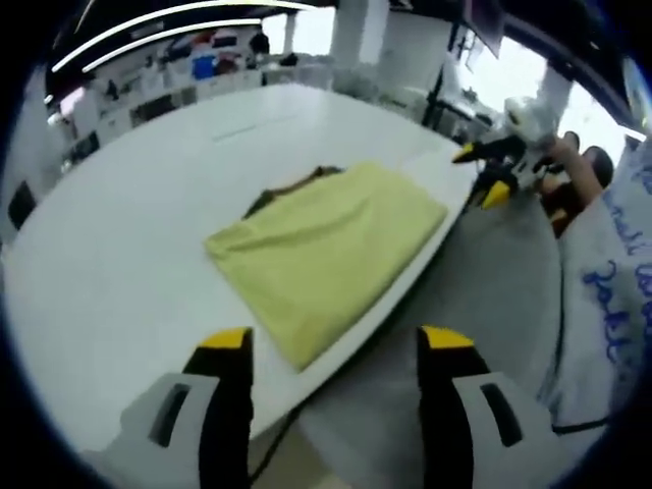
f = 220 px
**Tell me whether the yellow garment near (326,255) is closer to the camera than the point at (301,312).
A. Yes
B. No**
B. No

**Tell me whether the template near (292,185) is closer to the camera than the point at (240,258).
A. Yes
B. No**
B. No

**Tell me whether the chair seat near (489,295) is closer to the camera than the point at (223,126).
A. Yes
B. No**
A. Yes

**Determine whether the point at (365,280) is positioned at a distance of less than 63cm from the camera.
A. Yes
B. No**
A. Yes

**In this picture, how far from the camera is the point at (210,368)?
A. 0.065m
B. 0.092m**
A. 0.065m

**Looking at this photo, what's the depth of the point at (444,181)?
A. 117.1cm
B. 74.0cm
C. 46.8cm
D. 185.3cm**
C. 46.8cm

